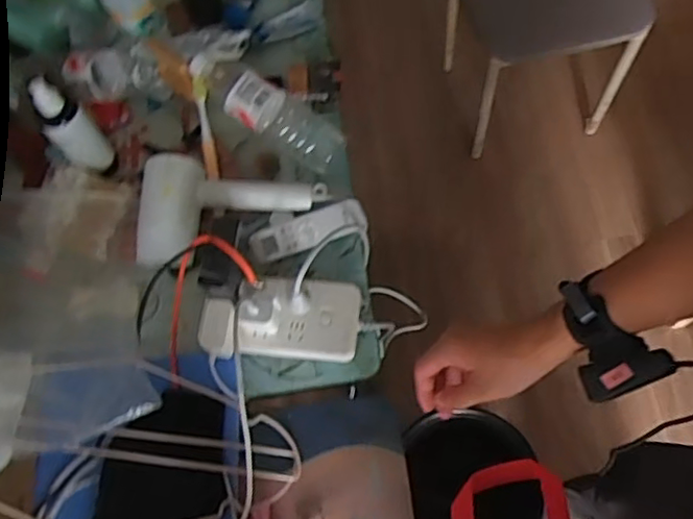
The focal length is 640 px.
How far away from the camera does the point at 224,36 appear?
0.881 metres

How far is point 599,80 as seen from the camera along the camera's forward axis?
1.664 metres

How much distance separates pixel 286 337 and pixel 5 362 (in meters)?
0.303

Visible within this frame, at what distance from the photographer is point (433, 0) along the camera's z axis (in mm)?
2002

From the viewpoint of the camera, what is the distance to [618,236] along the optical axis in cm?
160.4

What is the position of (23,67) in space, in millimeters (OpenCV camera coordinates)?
(-466, -278, 928)

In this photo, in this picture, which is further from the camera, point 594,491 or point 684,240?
point 594,491

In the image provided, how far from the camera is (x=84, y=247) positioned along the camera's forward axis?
81.9 cm

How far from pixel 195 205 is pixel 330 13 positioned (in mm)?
1413

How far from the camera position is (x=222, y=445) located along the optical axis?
2.309ft

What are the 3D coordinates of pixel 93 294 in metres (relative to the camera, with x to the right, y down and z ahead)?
(-0.310, 0.043, 0.787)

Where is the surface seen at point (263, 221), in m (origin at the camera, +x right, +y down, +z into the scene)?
(-0.107, -0.049, 0.827)

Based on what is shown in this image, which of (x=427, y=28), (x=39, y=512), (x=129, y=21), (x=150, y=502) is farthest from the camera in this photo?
(x=427, y=28)

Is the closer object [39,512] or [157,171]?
[39,512]

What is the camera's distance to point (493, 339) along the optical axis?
586 millimetres

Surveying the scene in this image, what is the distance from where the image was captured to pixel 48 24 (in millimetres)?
916

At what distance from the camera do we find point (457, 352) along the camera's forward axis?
59.0cm

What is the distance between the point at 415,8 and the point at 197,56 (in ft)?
4.358

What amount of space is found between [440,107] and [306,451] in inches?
50.86

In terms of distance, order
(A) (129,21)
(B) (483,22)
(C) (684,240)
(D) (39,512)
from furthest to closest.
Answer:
(B) (483,22) > (A) (129,21) > (D) (39,512) > (C) (684,240)

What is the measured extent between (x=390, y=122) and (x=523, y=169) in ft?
1.305

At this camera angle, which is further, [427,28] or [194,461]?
[427,28]

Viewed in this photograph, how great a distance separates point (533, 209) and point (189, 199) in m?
1.106
